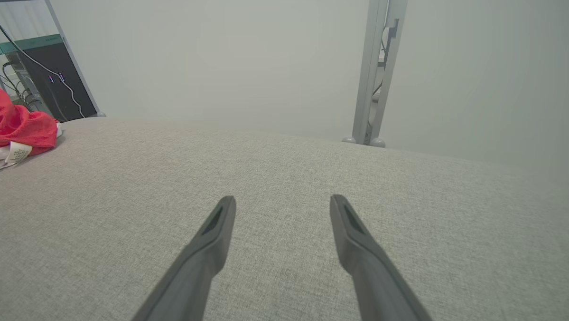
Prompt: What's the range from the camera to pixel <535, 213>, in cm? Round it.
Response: 20 cm.

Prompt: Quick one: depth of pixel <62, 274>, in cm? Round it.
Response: 16 cm.

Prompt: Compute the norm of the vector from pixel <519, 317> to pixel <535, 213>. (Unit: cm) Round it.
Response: 13 cm.

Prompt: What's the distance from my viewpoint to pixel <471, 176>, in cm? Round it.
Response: 26 cm.

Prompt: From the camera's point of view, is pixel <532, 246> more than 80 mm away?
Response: Yes.

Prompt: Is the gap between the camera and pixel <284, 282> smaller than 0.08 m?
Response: No.

